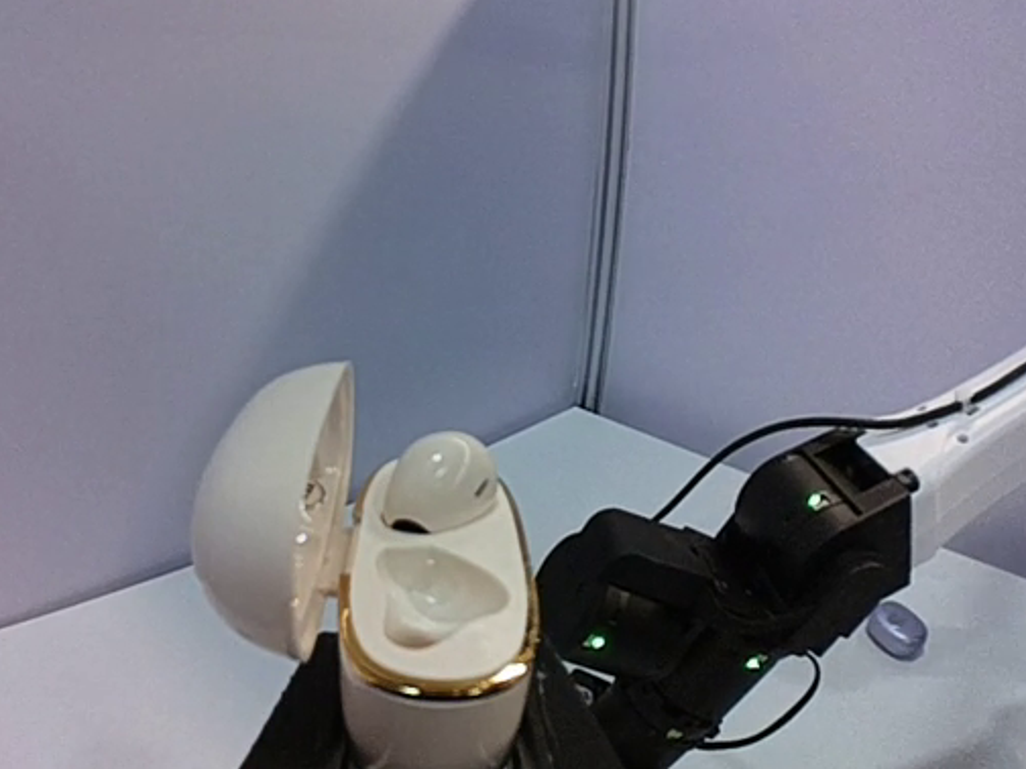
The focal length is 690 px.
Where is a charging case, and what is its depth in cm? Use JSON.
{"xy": [436, 607], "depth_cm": 7.0}
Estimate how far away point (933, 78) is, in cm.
60.3
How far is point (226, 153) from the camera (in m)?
0.55
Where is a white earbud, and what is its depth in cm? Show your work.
Pixel: (444, 477)
Edge pixels: (391, 482), (497, 482)
Size in the image = 497 - 391 = 106 px
Real size ≈ 1.4 cm
Distance from the camera = focal length · real size / size in the image = 690 · 1.4 / 106 = 9.1 cm
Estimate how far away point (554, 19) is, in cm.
79.6
